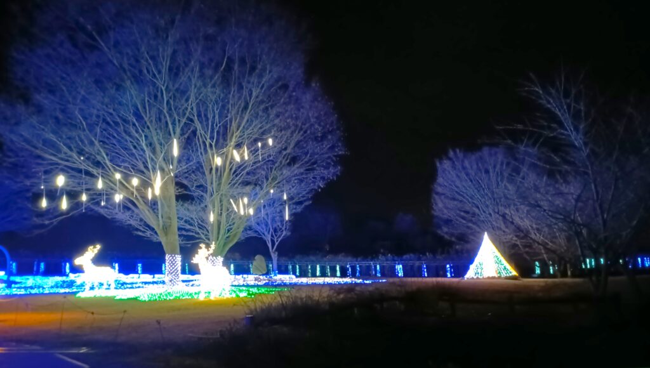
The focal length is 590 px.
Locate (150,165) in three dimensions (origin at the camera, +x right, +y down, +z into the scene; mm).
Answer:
(-8146, -843, 27375)

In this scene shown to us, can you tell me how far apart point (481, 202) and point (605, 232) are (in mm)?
29319

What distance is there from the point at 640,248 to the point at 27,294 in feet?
91.6

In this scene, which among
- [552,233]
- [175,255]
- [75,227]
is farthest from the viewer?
[75,227]

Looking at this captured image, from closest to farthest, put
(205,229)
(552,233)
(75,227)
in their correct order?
1. (552,233)
2. (205,229)
3. (75,227)

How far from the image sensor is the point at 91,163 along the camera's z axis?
91.7 ft

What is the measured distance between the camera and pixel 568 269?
12.9 metres

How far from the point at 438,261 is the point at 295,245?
27812 millimetres

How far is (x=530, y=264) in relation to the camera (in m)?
33.4

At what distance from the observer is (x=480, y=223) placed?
39969 mm

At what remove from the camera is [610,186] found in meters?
11.0

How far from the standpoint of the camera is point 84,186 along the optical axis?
28547mm

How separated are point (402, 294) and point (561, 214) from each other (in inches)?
187

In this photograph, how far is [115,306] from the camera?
2281 cm

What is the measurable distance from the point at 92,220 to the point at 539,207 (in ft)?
165

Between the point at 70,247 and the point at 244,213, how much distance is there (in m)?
29.7

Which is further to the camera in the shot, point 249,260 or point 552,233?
point 249,260

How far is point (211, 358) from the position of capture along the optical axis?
435 inches

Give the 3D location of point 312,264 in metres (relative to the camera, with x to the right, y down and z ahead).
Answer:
(-1.00, 6.47, 47.38)

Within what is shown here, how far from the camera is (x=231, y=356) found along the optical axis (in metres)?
10.8

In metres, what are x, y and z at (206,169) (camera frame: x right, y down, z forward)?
(-5.66, -0.71, 28.09)

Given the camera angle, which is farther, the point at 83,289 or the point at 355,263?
the point at 355,263

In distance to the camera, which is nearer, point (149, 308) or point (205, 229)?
point (149, 308)
